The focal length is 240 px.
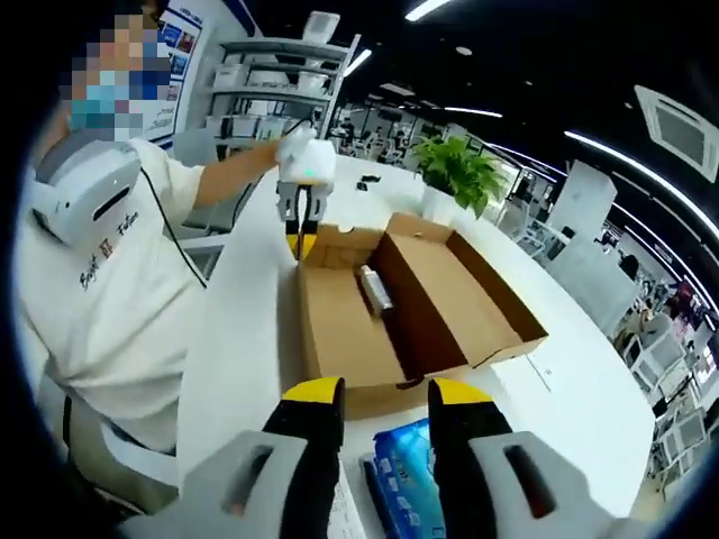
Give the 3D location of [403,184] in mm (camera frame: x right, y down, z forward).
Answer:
(147, -515, 1294)

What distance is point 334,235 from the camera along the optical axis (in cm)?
39.9

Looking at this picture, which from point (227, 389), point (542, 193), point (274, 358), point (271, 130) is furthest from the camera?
point (542, 193)

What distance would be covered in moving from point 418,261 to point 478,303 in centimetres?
11.7

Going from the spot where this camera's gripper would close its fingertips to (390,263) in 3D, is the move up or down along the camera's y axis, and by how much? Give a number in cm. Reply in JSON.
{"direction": "up", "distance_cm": 7.3}

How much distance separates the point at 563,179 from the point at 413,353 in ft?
17.691

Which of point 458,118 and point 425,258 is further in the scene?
point 458,118

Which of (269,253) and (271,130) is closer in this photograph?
(269,253)

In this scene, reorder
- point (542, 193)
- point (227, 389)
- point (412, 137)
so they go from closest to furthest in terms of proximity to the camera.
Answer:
1. point (227, 389)
2. point (542, 193)
3. point (412, 137)

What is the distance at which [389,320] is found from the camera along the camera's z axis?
373 mm

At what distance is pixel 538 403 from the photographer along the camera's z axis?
29.7 centimetres

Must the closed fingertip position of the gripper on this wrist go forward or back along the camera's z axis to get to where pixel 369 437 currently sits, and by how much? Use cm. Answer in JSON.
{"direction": "forward", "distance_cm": 8.9}

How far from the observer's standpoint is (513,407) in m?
0.288

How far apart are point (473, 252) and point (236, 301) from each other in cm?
42.4

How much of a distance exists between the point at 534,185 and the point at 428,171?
4.904 m

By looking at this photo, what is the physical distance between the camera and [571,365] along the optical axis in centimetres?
39.9

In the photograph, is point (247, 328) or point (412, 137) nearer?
point (247, 328)

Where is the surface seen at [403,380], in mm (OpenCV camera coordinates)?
(34, 142, 292)

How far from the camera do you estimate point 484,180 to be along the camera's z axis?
70.1cm

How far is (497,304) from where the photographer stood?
14.13 inches

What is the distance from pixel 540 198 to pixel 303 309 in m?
5.406

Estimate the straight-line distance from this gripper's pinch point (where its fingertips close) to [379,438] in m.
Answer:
0.078

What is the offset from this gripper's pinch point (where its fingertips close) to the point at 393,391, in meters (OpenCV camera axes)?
(0.003, 0.051, 0.068)

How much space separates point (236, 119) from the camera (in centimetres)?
172.2

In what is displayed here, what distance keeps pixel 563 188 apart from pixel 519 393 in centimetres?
522.7

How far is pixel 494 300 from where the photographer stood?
365mm

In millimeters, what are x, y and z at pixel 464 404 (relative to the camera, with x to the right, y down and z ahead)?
(33, 51, 77)
